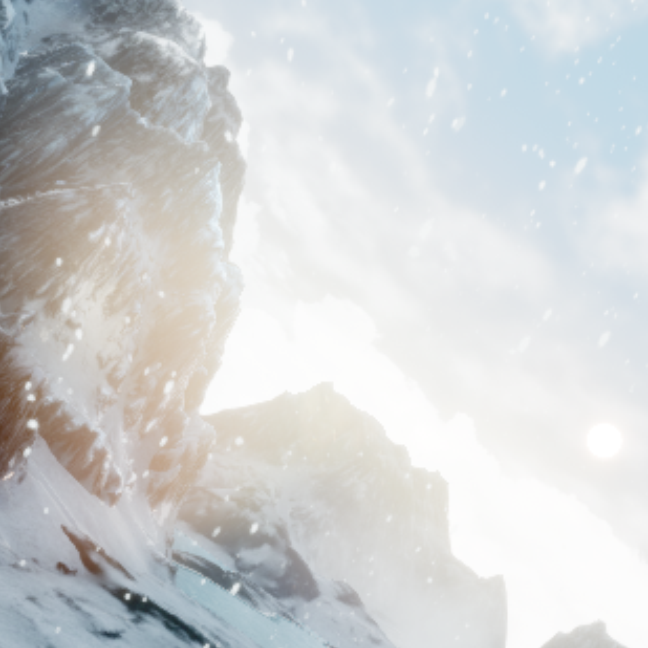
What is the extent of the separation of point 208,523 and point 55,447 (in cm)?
3759

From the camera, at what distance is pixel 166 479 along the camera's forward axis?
27.9 meters

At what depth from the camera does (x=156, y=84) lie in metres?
32.0

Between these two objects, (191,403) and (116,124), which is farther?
(191,403)

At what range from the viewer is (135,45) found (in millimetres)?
32963

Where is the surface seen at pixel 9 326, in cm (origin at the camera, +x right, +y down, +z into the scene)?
(-888, 29, 2101)

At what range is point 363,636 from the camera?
50519mm

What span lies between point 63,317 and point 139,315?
129 inches

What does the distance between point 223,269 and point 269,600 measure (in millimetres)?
23457

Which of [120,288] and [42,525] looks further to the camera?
[120,288]

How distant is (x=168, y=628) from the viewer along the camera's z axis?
15137 millimetres

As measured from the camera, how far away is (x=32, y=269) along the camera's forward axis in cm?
2289

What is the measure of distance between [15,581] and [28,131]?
59.3ft

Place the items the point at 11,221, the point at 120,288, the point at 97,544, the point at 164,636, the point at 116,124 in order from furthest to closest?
1. the point at 116,124
2. the point at 120,288
3. the point at 11,221
4. the point at 97,544
5. the point at 164,636

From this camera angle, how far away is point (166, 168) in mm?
29060

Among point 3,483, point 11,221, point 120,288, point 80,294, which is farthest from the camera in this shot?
point 120,288

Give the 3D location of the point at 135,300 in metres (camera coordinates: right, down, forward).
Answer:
(-6.93, -0.62, 27.07)

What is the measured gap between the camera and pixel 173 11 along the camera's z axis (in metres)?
37.4

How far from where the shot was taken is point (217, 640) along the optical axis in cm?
1649

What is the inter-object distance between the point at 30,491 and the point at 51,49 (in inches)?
792

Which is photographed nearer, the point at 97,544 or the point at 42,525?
the point at 42,525

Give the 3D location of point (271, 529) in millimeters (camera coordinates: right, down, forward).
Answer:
(-4282, 17893, 56740)

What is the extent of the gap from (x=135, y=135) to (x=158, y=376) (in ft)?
31.1
